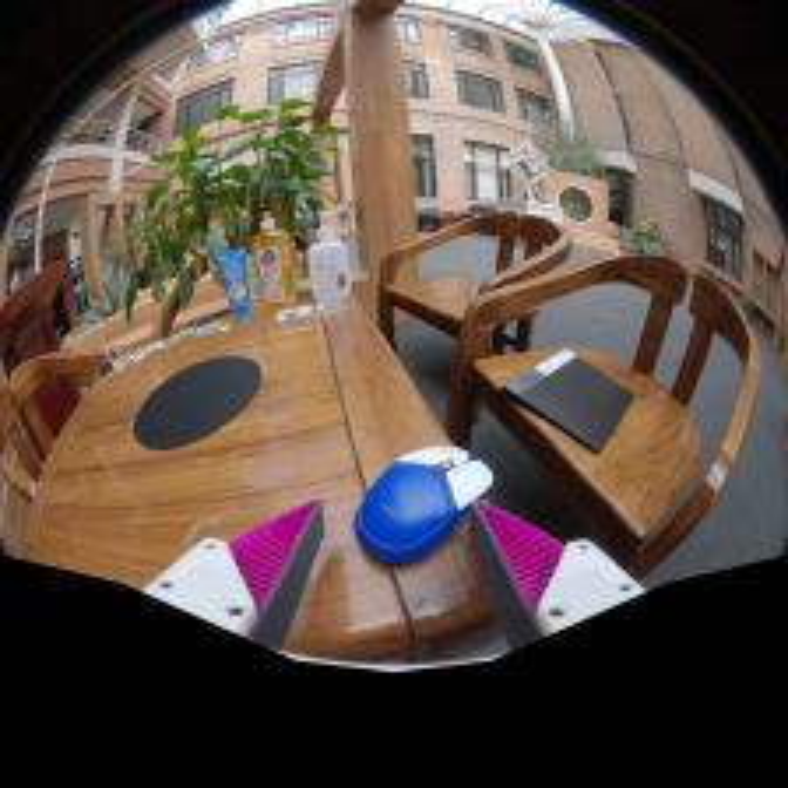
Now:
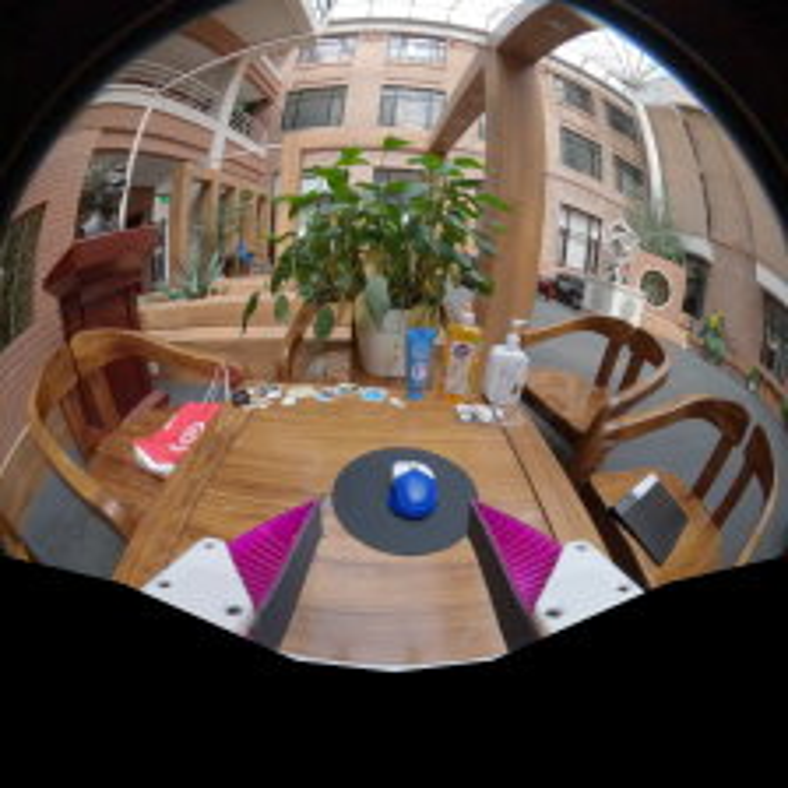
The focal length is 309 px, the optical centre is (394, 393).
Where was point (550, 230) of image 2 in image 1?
[455, 167]
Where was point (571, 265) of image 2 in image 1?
[484, 197]
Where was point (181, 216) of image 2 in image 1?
[91, 246]
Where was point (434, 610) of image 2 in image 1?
[173, 499]
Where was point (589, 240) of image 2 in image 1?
[499, 170]
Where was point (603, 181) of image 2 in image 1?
[506, 113]
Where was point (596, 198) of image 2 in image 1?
[500, 130]
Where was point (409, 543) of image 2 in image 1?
[175, 437]
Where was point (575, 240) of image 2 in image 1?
[484, 173]
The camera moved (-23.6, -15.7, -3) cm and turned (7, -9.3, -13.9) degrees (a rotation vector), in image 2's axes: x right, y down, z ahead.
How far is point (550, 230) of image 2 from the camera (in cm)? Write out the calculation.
In image 1: (455, 167)
Lens distortion: too large to triangulate
Estimated depth: about 569.7 cm
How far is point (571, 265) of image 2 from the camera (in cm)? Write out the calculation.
In image 1: (484, 197)
Lens distortion: too large to triangulate
Estimated depth: about 600.7 cm
